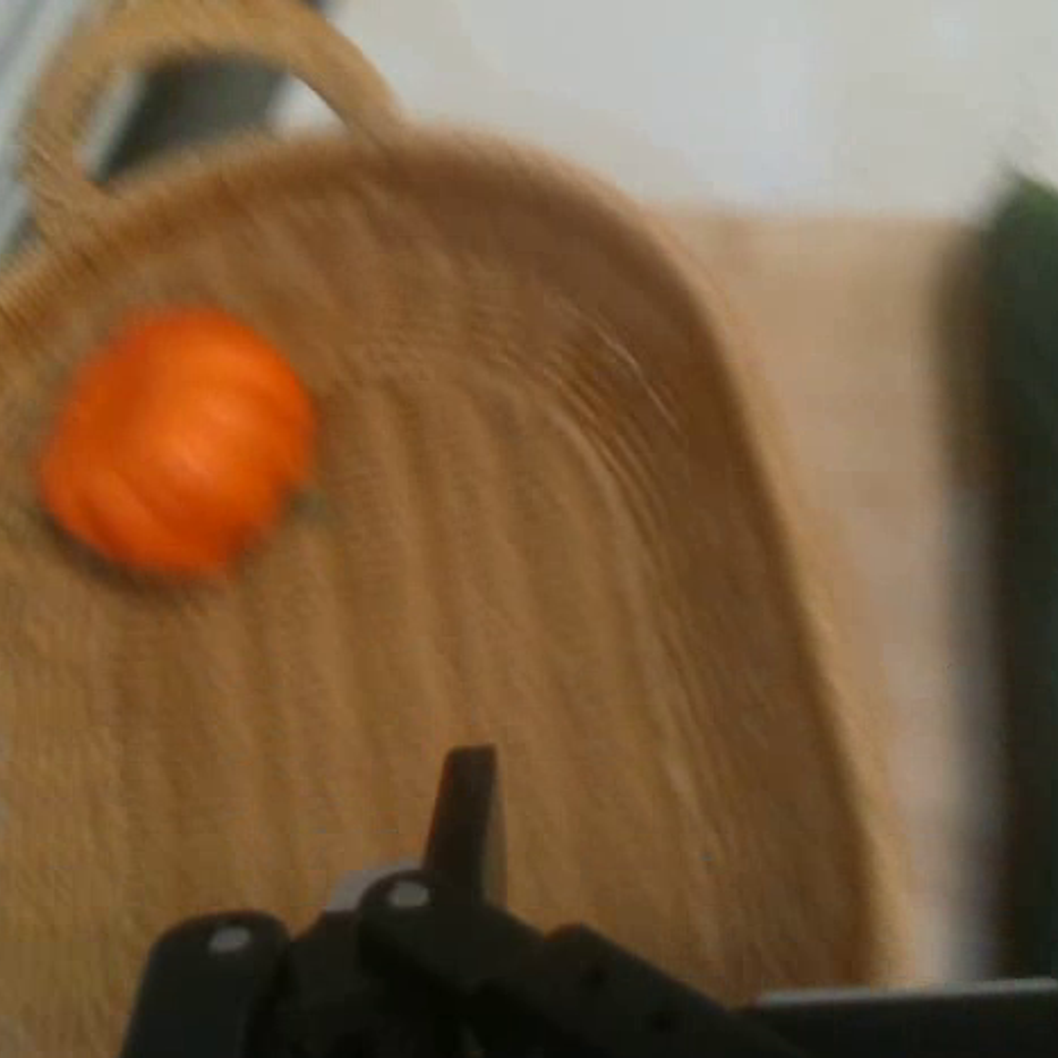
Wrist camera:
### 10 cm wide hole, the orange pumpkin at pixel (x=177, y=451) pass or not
Yes

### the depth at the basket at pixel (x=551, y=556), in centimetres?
~40.2 cm

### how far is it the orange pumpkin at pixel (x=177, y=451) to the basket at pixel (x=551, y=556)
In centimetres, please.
~11.0 cm

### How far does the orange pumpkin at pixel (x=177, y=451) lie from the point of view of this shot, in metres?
~0.381 m

